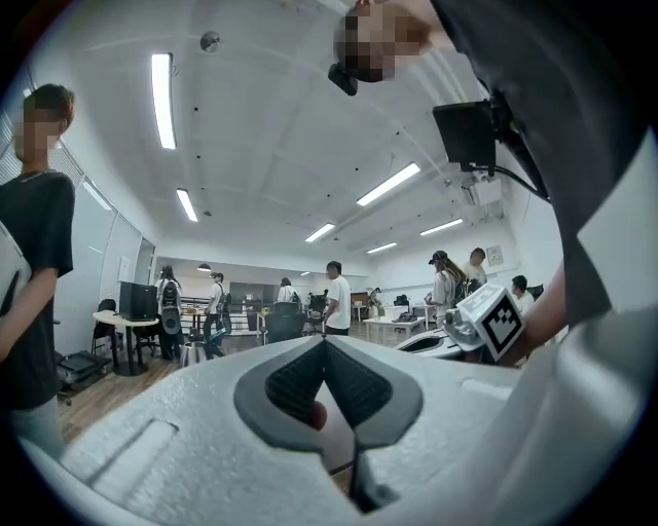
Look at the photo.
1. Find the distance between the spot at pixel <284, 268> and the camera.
The camera is 5.125 meters from the spot at pixel <284, 268>.
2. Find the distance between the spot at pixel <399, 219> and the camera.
The camera is 4.588 meters from the spot at pixel <399, 219>.
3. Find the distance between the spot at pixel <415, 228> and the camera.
The camera is 4.993 meters from the spot at pixel <415, 228>.
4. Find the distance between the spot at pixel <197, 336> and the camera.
The camera is 0.644 meters from the spot at pixel <197, 336>.
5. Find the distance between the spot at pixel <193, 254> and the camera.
The camera is 3.767 meters from the spot at pixel <193, 254>.
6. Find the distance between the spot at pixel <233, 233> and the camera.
The camera is 4.468 meters from the spot at pixel <233, 233>.
